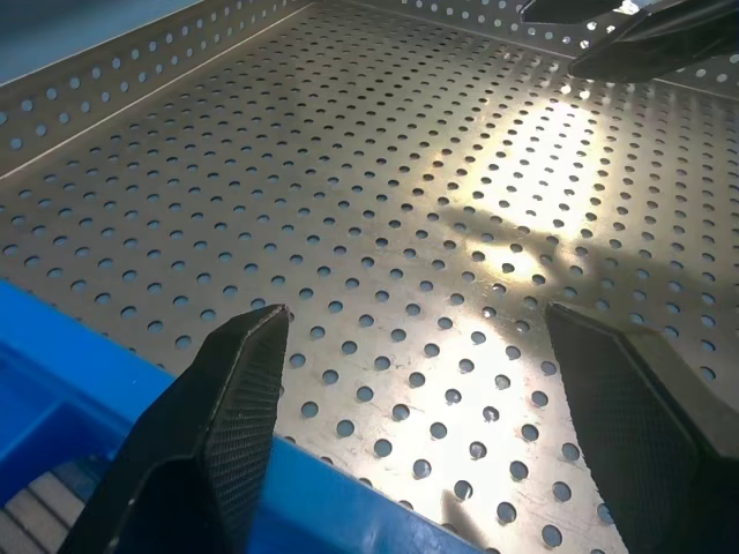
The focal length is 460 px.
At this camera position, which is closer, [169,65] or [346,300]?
[346,300]

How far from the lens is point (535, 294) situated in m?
0.209

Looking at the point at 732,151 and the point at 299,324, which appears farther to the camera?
the point at 732,151

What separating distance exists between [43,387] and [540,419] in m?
0.162

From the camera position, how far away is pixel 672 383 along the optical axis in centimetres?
6.7

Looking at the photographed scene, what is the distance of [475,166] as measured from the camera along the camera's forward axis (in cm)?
27.1

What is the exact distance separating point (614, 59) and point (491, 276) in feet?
0.337

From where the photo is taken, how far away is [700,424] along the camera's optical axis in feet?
0.198

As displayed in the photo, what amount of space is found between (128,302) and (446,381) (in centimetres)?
14.0

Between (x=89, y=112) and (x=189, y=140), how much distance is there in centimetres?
6.6

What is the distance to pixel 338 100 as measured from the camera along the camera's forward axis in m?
0.314

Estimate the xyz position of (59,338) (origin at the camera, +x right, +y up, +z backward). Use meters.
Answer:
(-0.078, -0.015, -0.112)

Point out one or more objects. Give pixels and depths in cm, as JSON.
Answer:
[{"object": "blue tray", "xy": [69, 404], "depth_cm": 11.8}]

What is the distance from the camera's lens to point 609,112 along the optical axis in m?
0.327

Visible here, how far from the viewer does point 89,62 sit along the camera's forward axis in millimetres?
265

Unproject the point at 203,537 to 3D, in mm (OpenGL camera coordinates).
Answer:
(-23, -36, -62)

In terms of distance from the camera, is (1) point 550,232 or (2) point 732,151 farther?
(2) point 732,151

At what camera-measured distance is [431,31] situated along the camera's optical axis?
40.1 cm
